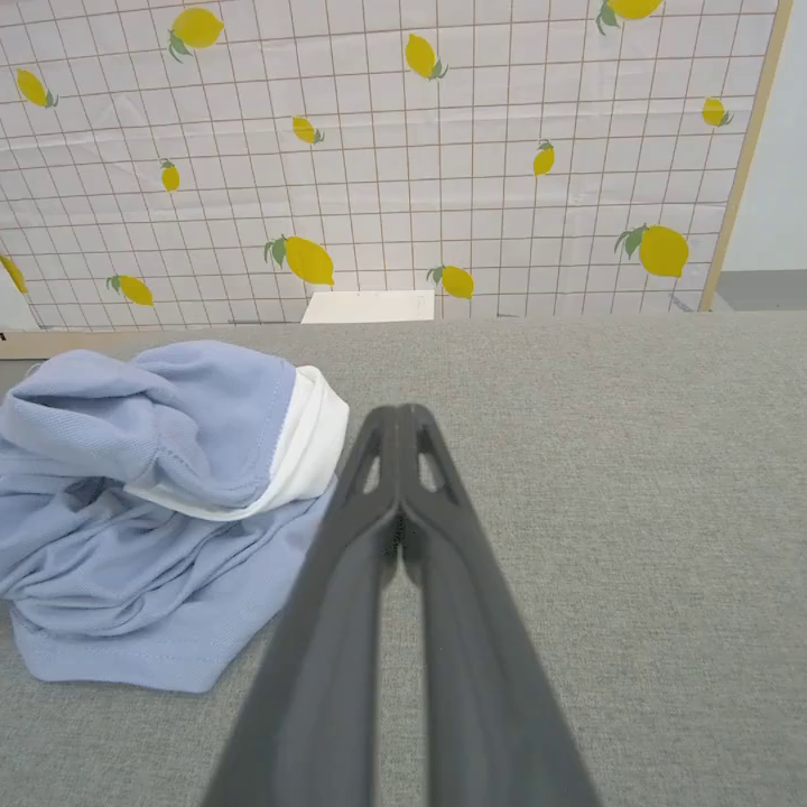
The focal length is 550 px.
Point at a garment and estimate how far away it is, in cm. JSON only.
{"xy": [112, 516], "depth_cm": 22.8}
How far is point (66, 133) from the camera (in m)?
0.840
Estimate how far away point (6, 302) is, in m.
1.038
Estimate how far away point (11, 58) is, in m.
0.779
